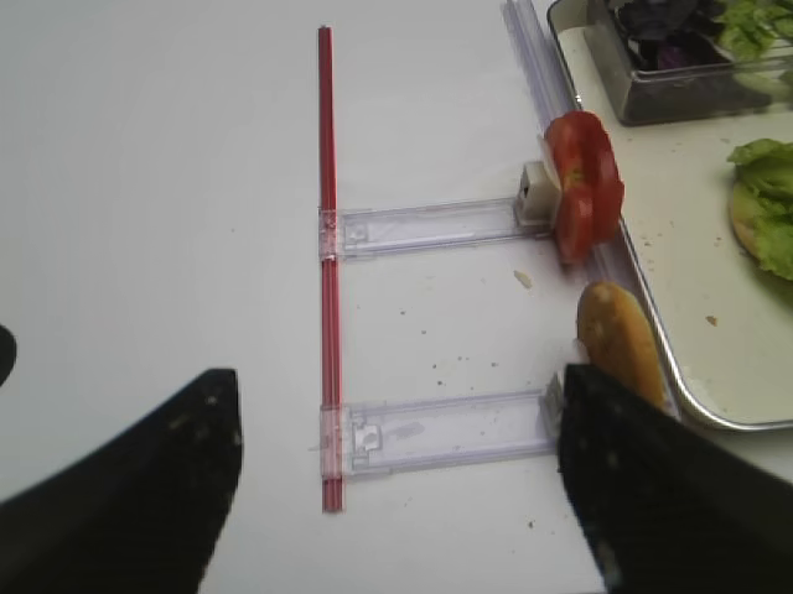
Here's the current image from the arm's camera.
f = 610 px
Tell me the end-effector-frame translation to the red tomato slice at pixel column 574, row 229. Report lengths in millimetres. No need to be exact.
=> Right by 101 mm, down by 35 mm, forward by 225 mm
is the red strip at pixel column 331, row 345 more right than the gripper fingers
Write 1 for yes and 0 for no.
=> 0
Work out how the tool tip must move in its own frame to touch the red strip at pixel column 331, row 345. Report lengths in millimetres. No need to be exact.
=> Left by 39 mm, down by 106 mm, forward by 219 mm
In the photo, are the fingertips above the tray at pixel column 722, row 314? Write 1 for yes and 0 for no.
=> 0
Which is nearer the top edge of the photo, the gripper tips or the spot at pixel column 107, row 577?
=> The gripper tips
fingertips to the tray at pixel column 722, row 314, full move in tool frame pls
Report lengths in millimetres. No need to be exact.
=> Right by 191 mm, down by 86 mm, forward by 219 mm
